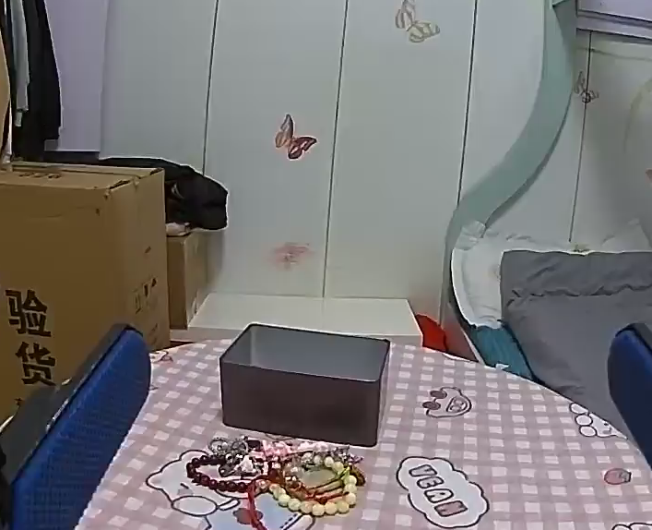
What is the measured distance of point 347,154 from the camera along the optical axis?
1.684m

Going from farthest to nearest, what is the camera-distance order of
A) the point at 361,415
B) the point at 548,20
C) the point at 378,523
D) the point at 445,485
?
the point at 548,20 > the point at 361,415 > the point at 445,485 > the point at 378,523

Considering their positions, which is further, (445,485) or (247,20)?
(247,20)

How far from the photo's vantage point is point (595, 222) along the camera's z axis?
5.647 ft

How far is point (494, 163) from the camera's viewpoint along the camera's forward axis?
66.20 inches

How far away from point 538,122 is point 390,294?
70.6 cm

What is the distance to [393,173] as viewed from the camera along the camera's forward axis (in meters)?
1.697

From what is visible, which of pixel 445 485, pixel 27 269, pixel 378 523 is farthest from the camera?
pixel 27 269

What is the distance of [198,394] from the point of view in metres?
0.559

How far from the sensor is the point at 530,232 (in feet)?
5.671

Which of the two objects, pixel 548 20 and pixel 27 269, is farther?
pixel 548 20

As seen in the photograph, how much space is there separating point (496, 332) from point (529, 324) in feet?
0.428

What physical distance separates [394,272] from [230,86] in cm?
76.1

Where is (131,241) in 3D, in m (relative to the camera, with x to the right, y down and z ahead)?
(-0.391, -0.037, 1.103)

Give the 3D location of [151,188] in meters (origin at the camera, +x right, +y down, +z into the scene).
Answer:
(-0.391, -0.160, 1.230)

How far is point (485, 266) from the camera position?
1.616 metres

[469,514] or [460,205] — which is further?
[460,205]

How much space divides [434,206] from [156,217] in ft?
2.808

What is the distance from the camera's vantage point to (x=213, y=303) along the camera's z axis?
169.6 cm

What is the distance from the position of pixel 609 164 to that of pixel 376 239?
79.7cm

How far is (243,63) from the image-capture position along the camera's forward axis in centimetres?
161.2

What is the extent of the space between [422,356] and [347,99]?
1.139 metres

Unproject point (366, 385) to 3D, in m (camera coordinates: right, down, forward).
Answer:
(0.032, 0.101, 0.472)
